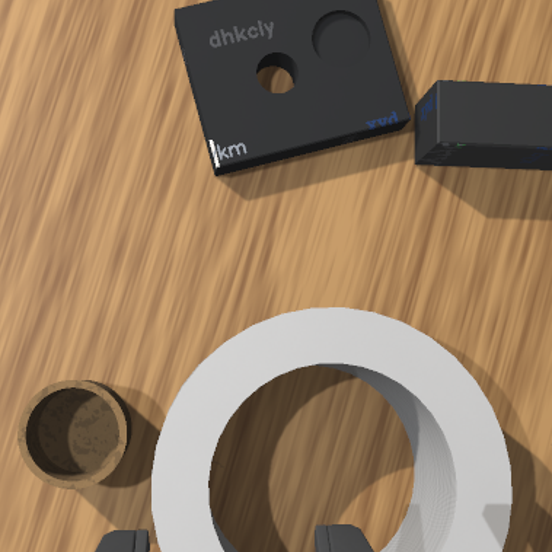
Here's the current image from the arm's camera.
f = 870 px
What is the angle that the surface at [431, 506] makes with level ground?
90 deg.
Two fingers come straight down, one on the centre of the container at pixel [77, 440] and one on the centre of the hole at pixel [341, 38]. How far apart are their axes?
166 mm.
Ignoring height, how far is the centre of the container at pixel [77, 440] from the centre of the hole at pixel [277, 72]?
143 mm.
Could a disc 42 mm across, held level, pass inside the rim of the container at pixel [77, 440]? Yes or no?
No.
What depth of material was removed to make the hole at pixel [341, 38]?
3 mm.
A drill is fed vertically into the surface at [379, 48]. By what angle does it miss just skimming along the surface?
90 deg.
